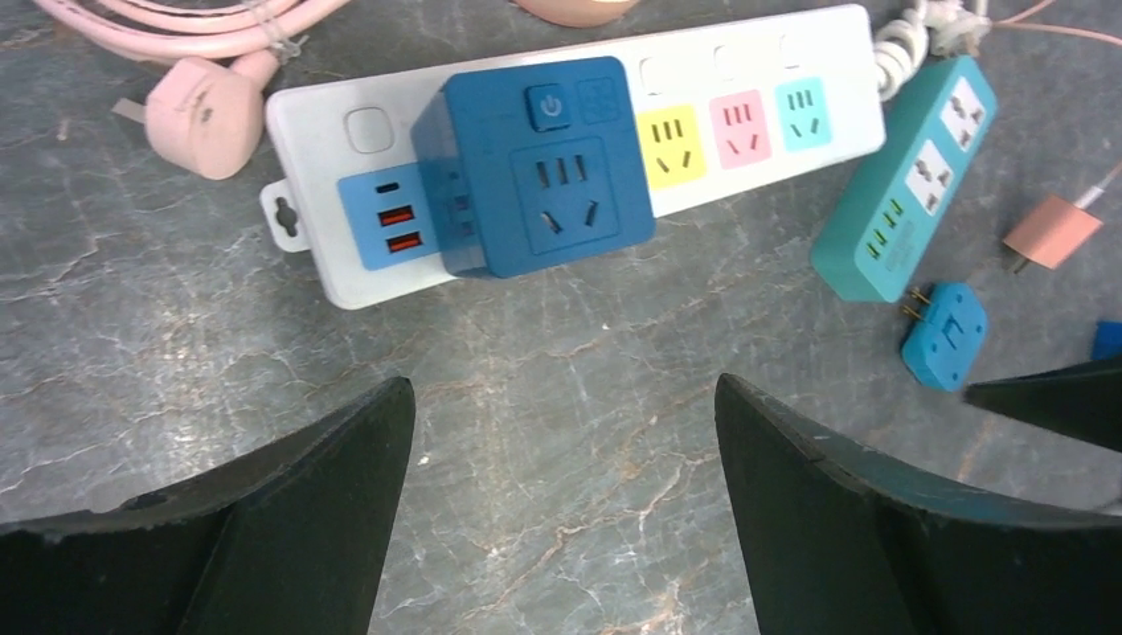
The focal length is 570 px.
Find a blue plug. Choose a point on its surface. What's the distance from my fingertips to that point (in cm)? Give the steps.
Where the fingertips would meet: pixel (562, 391), depth ≈ 14.9 cm
Blue plug: pixel (945, 340), depth ≈ 37.6 cm
Ahead = object depth - fingertip depth = 37.6 - 14.9 = 22.7 cm
Right of the fingertips ≈ 25.0 cm
Down from the fingertips ≈ -0.4 cm
Straight-line distance = √(ahead² + right² + down²) = √(22.7² + 25.0² + (-0.4)²) = 33.8 cm
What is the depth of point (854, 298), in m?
0.347
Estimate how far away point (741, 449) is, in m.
0.127
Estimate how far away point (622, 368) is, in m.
0.291
